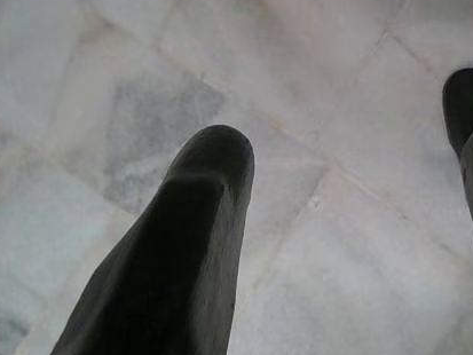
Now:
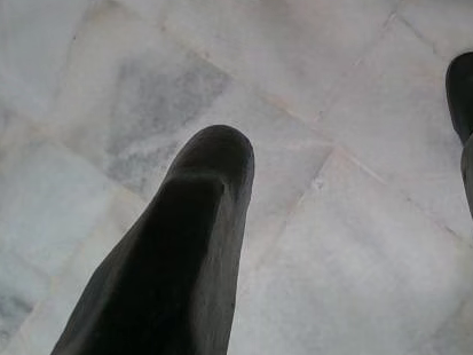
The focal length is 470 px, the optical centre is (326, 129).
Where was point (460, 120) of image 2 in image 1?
[457, 135]
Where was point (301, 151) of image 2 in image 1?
[297, 170]
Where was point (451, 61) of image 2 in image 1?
[446, 77]
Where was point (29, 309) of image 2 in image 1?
[25, 332]
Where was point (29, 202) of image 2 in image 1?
[25, 223]
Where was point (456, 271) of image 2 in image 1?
[454, 289]
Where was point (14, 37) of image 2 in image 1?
[11, 59]
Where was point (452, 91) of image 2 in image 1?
[448, 107]
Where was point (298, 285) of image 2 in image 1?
[295, 304]
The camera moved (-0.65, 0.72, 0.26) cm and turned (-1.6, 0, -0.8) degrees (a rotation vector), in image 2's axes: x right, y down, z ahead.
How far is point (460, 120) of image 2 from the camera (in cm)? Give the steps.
Match in image 1: (457, 135)
Lens distortion: small
Corrected for the turn = (457, 135) rotated by (1.6, 0, 0.8) degrees = (457, 124)
Disparity in y = 124 - 120 = 4 px, too small to triangulate
Depth ≈ 56.2 cm
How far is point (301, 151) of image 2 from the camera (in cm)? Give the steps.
Match in image 1: (297, 170)
Lens distortion: small
Corrected for the turn = (297, 170) rotated by (1.6, 0, 0.8) degrees = (297, 156)
Disparity in y = 156 - 151 = 5 px, too small to triangulate
Depth ≈ 63.3 cm
